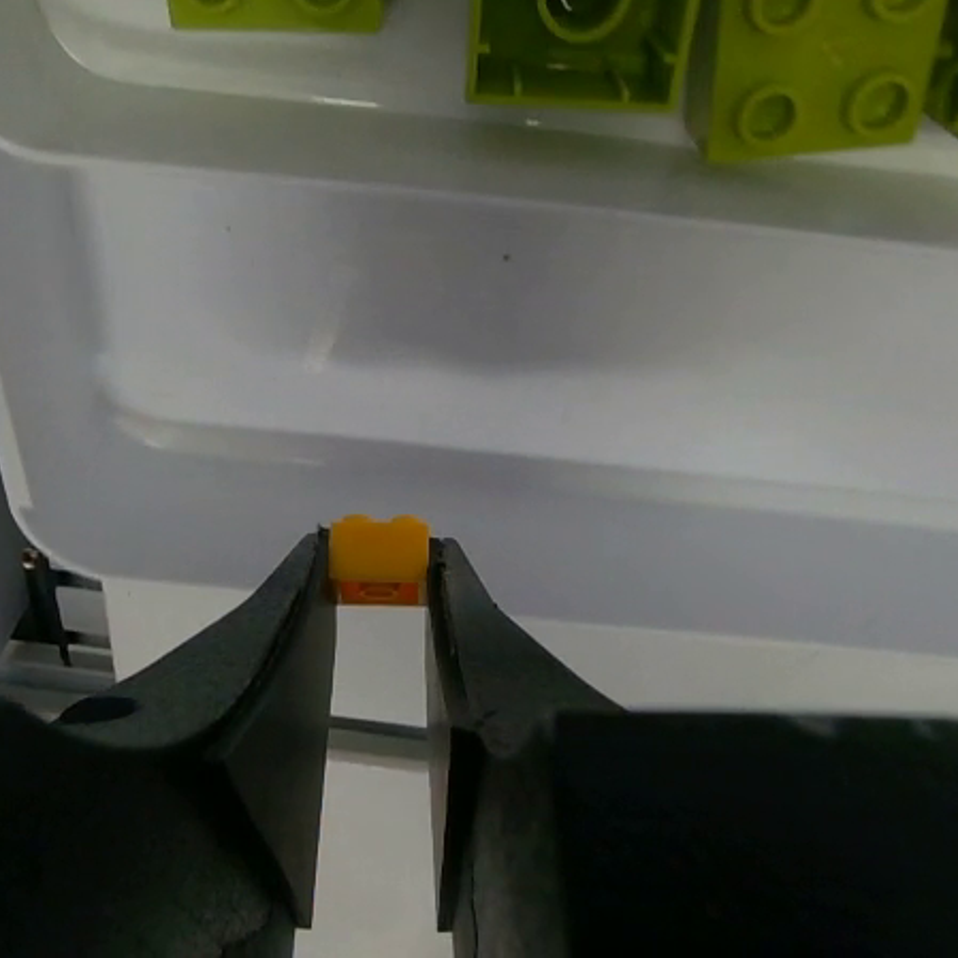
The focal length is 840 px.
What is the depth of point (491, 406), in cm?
18.8
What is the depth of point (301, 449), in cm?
19.8
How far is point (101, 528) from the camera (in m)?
0.173
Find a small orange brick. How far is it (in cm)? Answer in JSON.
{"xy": [380, 553], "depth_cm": 12.8}
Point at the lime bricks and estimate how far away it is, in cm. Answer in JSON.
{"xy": [803, 52], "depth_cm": 12.0}
